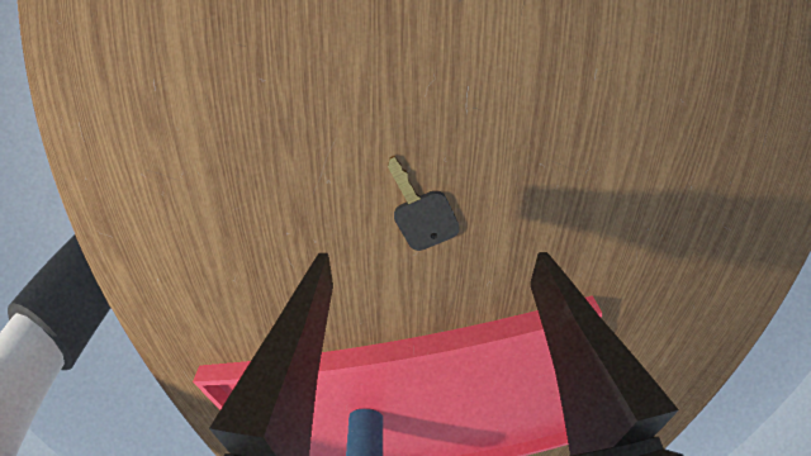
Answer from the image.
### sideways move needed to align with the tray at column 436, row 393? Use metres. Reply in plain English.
Relative to the jaws, the side-to-side position of the tray at column 436, row 393 is 0.014 metres to the right.

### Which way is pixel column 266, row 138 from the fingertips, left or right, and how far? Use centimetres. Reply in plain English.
The off-center distance of pixel column 266, row 138 from the gripper centerline is 7.5 centimetres to the left.

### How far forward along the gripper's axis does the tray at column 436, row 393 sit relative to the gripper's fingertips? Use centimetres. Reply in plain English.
For the fingertips to be even with the tray at column 436, row 393, the arm must advance 5.8 centimetres.

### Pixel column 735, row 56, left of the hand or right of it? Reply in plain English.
Horizontally, pixel column 735, row 56 is offset from the gripper to the right.

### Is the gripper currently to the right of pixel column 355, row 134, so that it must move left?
yep

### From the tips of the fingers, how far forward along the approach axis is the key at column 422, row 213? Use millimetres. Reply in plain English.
To be level with the key at column 422, row 213, the gripper must still advance 61 millimetres.

